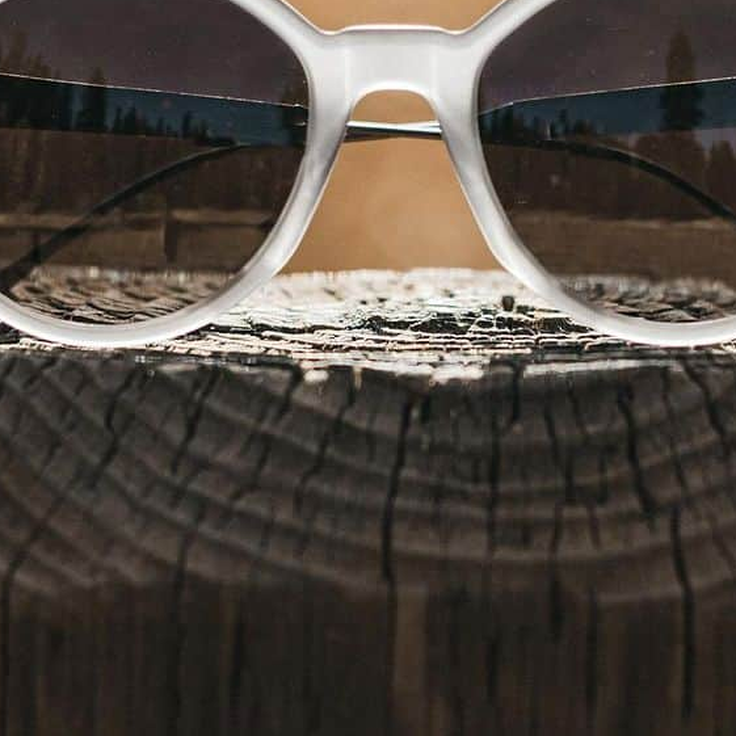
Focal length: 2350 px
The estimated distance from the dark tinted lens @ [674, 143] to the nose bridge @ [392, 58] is 39 mm.
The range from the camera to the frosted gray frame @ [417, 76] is 314 mm.
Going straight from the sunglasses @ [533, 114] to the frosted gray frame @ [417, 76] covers 16 mm.
